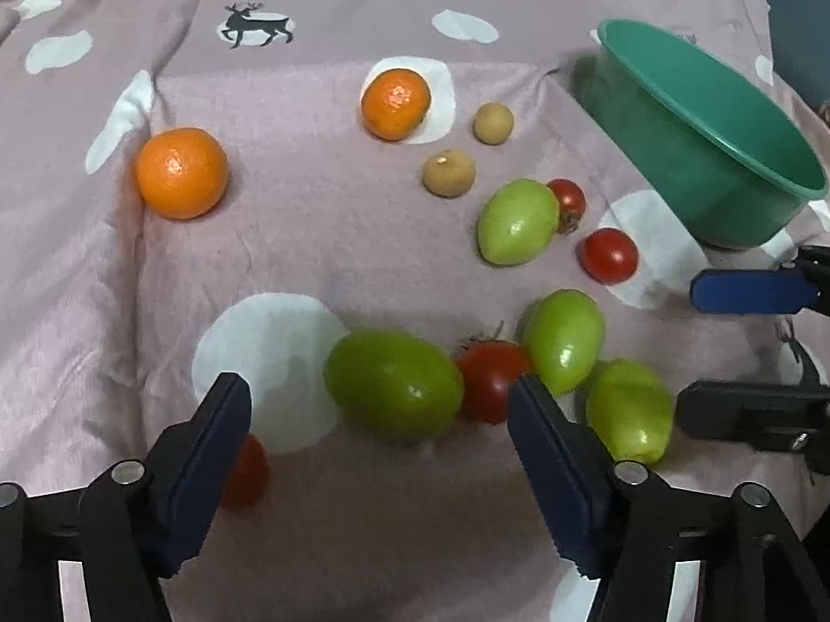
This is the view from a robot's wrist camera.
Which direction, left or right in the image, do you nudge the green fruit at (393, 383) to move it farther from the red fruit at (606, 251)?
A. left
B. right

A

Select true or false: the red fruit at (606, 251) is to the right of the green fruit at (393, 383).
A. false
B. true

B

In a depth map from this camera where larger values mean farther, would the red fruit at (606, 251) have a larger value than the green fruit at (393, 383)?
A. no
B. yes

B

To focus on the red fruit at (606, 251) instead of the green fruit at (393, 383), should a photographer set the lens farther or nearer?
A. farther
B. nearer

A

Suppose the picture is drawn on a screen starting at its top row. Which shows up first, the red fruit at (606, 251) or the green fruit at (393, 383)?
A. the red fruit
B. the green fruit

A

